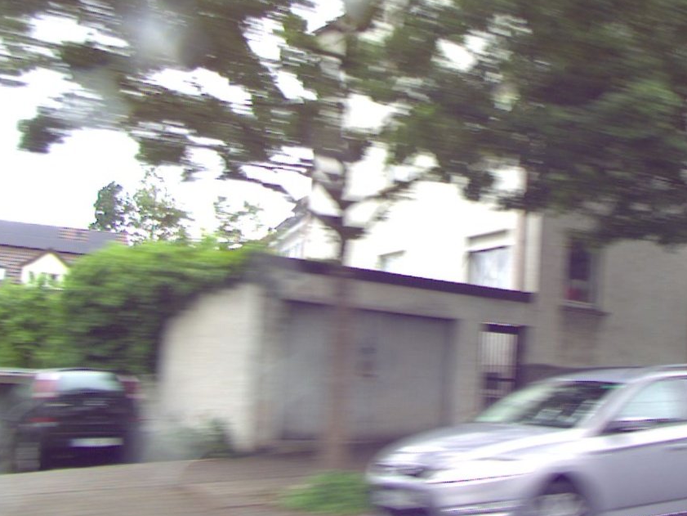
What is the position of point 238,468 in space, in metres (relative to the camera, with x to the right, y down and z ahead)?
(-1.30, 2.52, 9.92)

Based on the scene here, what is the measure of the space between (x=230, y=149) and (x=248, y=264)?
2355 mm

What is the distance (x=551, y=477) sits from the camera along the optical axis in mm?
6053

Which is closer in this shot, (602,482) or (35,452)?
(602,482)

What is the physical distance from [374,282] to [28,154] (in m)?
5.62

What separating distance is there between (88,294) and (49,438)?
399cm

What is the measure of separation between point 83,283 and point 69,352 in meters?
1.24

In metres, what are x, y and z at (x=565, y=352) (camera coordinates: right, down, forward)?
(4.11, 1.66, 14.53)

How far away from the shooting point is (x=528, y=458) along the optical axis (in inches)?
233

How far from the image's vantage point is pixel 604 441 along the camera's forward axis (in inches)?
251

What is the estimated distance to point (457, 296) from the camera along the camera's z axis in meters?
13.5

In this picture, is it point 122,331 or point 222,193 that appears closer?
point 122,331

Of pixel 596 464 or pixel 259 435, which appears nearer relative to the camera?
pixel 596 464

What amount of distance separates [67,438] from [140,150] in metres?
4.23

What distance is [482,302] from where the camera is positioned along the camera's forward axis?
13.8 metres

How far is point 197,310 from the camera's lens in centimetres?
1331

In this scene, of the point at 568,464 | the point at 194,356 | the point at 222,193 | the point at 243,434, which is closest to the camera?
the point at 568,464

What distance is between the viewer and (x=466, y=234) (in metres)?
16.3

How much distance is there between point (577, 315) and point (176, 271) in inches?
286

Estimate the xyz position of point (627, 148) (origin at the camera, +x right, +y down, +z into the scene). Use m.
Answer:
(3.56, -1.31, 10.01)

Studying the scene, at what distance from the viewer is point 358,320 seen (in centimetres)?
1290

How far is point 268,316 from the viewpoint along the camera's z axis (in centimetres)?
1191

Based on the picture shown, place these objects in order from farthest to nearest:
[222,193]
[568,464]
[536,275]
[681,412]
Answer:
1. [222,193]
2. [536,275]
3. [681,412]
4. [568,464]
